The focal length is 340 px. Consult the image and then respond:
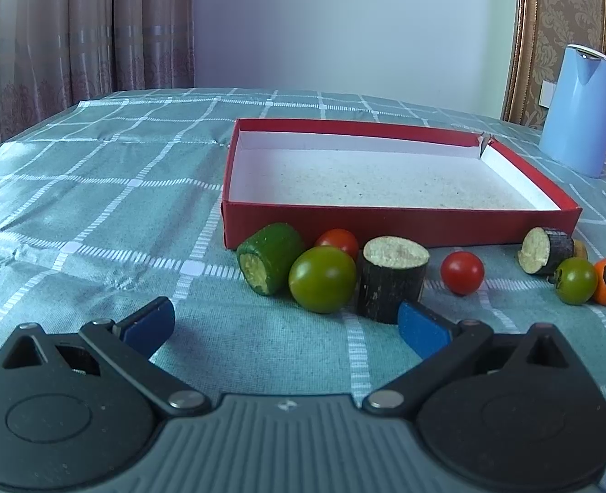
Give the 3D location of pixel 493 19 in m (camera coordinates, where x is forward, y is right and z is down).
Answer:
(0.837, 0.671, -0.755)

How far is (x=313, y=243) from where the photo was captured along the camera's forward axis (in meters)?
0.21

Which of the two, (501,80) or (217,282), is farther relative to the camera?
(501,80)

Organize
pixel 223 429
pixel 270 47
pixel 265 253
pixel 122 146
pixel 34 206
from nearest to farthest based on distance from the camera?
pixel 223 429 < pixel 265 253 < pixel 34 206 < pixel 122 146 < pixel 270 47

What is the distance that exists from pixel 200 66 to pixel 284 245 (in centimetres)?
135.2

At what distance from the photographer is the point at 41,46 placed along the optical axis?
1.951ft

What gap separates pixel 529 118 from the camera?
35.88 inches

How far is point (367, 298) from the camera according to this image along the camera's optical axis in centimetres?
16.7

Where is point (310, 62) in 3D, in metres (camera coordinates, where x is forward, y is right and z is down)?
(1.124, 0.033, -0.674)

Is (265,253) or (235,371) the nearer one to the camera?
(235,371)

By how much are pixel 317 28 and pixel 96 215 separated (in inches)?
44.61

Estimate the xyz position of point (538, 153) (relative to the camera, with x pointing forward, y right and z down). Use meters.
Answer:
(0.499, 0.438, -0.160)

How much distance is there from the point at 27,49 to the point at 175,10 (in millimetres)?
681

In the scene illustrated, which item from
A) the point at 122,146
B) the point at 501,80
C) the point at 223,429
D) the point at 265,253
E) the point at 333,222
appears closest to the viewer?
the point at 223,429

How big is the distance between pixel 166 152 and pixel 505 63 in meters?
1.16

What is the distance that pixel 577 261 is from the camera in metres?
0.18

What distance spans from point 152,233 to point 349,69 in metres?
1.12

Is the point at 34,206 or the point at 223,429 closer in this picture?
the point at 223,429

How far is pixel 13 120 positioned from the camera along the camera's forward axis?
1.887 feet

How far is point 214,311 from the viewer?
6.53 inches

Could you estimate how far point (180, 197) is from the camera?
25.9cm

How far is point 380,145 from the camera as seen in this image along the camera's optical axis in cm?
37.4

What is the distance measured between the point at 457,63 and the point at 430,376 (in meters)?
1.23
